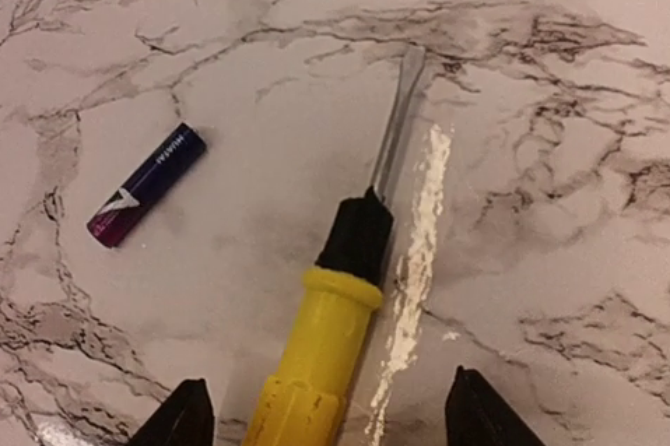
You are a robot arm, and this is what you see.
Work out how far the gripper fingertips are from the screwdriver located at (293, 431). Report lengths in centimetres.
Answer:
1.2cm
